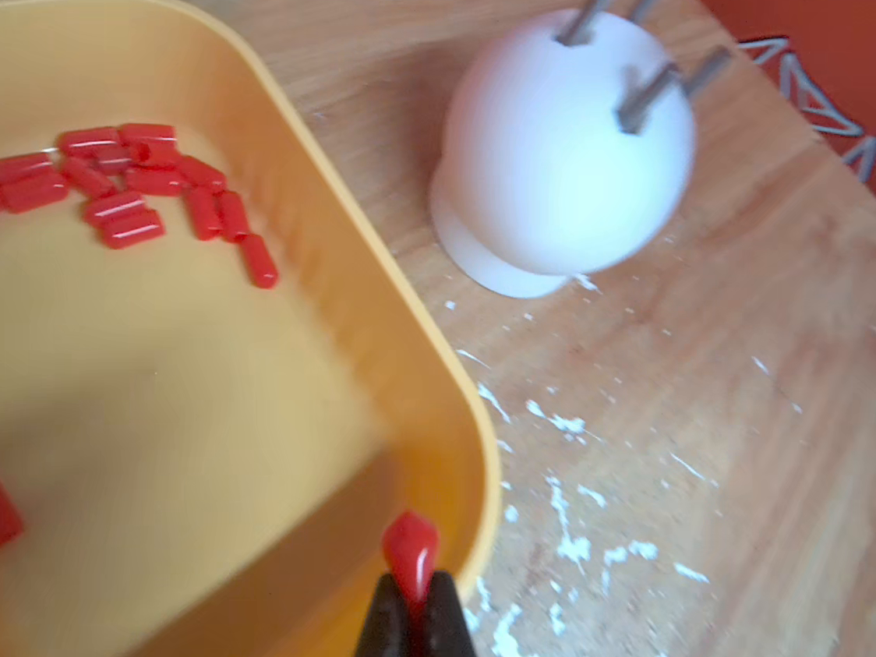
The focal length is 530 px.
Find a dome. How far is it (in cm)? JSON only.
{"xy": [546, 175], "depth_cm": 23.0}
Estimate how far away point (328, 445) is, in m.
0.225
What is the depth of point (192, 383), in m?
0.216
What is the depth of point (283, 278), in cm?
24.7
